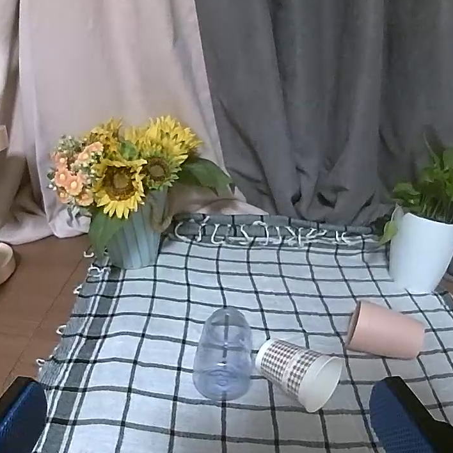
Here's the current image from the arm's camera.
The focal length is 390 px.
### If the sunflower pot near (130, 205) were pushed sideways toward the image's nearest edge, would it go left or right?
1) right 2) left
2)

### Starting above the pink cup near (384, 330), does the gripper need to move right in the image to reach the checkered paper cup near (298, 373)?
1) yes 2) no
2)

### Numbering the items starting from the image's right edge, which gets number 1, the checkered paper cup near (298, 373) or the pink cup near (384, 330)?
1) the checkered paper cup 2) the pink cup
2)

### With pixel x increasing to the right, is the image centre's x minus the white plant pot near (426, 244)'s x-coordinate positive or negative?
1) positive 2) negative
2)

